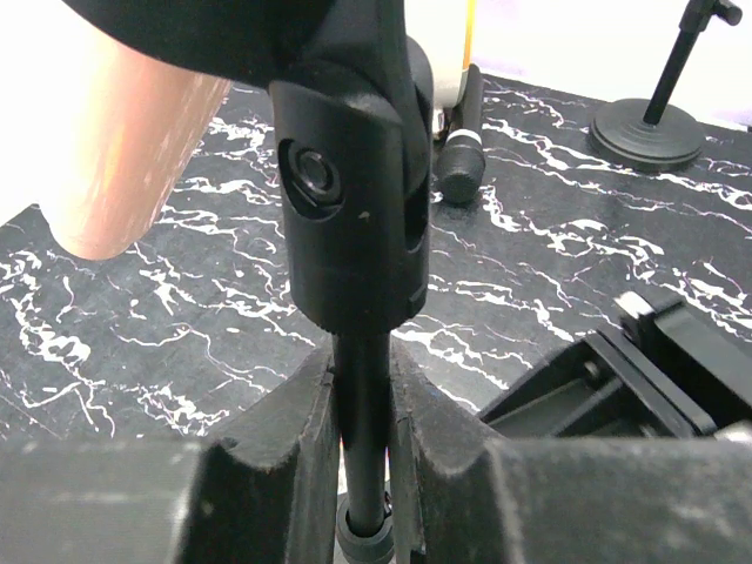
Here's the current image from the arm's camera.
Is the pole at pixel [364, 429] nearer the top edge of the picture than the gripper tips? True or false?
False
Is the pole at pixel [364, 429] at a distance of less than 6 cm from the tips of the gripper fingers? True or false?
True
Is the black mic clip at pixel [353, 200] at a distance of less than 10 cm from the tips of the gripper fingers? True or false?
True
